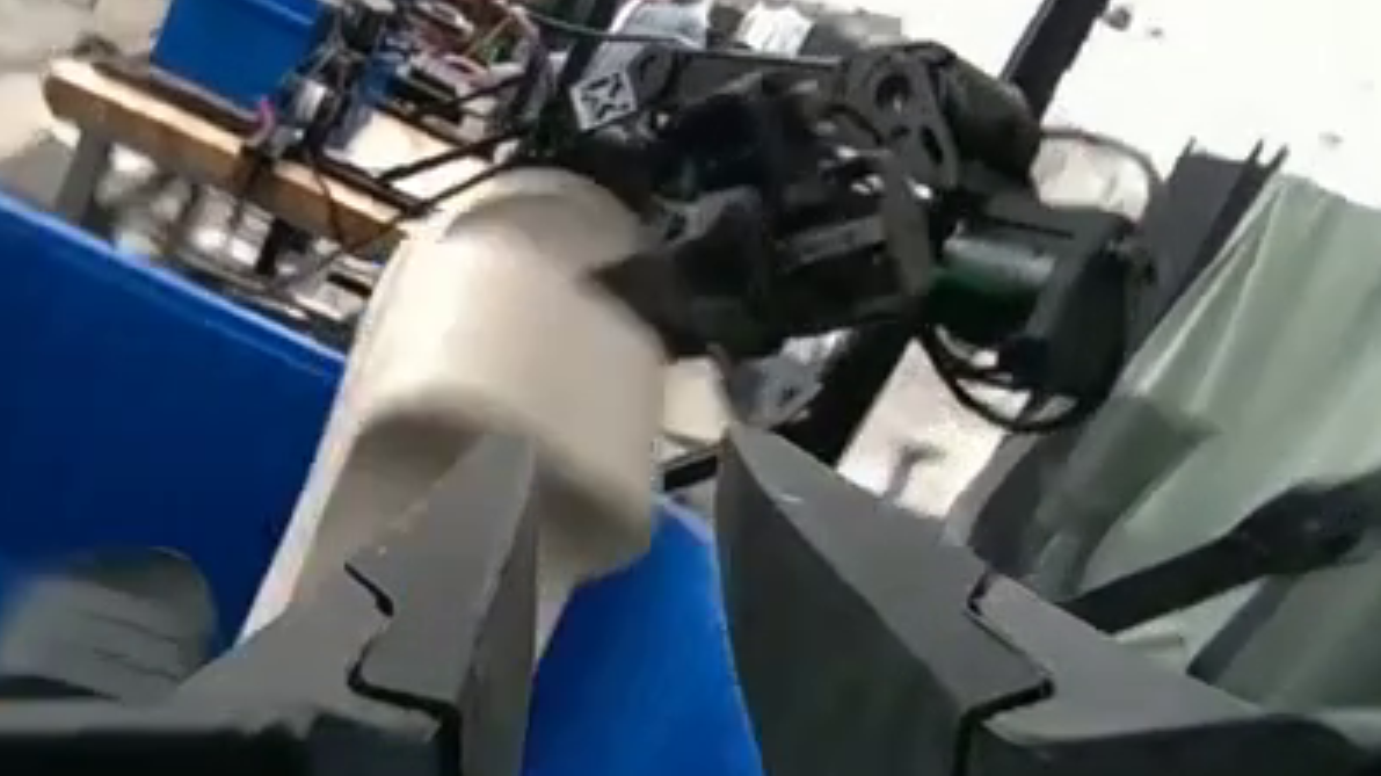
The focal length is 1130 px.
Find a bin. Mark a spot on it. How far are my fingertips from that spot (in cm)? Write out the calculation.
Where the fingertips would meet: pixel (650, 489), depth ≈ 11.0 cm
Bin: pixel (241, 33), depth ≈ 207.0 cm
Forward = object depth - fingertip depth = 207.0 - 11.0 = 196.0 cm
Right of the fingertips ≈ -56.9 cm
Down from the fingertips ≈ -49.6 cm
Distance = √(forward² + right² + down²) = √(196.0² + (-56.9)² + (-49.6)²) = 210.0 cm
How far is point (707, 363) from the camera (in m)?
0.432
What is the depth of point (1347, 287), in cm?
267.3
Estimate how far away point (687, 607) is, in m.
0.601
